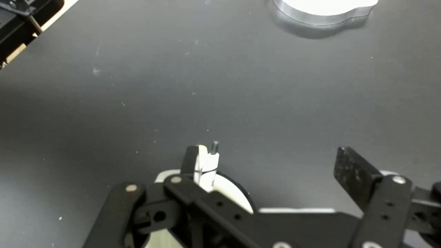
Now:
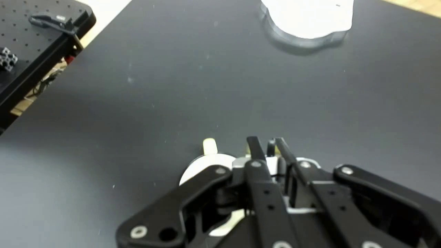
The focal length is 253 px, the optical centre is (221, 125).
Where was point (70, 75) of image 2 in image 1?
[19, 66]
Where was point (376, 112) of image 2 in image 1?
[419, 108]
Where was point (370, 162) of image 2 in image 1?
[418, 176]
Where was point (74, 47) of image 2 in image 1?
[34, 33]
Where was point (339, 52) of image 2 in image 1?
[364, 34]
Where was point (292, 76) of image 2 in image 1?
[305, 63]
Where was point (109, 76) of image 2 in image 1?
[69, 67]
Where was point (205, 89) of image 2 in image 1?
[193, 82]
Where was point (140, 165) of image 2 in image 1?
[102, 184]
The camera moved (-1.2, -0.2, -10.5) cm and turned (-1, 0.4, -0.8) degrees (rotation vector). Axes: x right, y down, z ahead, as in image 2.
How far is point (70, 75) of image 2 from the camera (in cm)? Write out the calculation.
Match in image 1: (19, 66)
Lens distortion: small
Without the rotation = (19, 66) rotated by (1, -0.4, 0.8) degrees = (16, 58)
Parallax in x = 16 - 70 = -54 px
Pixels from centre = 16 - 221 = -205 px
Depth = (focal length * move right - pixels from centre * move ahead) / parallax = (253 * (-1.2) - (-205) * (-10.5)) / (-54) = (-303.6 - 2152.5) / (-54) = -2456.1 / (-54) = 45.5 cm
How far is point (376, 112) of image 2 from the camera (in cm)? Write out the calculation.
Match in image 1: (419, 108)
Lens distortion: small
Without the rotation = (419, 108) rotated by (1, -0.4, 0.8) degrees = (417, 106)
Parallax in x = 417 - 376 = 41 px
Pixels from centre = 417 - 221 = 196 px
Depth = (focal length * move right - pixels from centre * move ahead) / parallax = (253 * (-1.2) - 196 * (-10.5)) / 41 = (-303.6 - (-2058)) / 41 = 1754.4 / 41 = 42.8 cm
